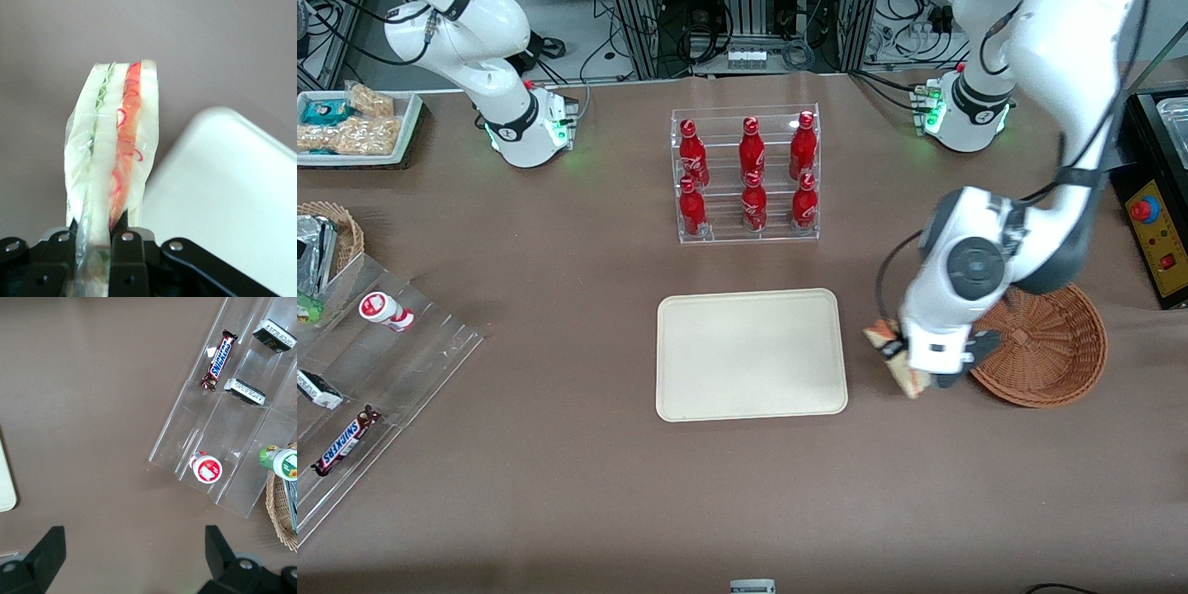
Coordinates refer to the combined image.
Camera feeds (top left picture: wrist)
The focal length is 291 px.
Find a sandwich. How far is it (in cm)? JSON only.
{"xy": [113, 147], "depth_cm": 15.1}
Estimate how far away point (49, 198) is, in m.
0.332
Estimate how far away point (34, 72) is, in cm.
30.3
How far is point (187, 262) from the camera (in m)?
0.099
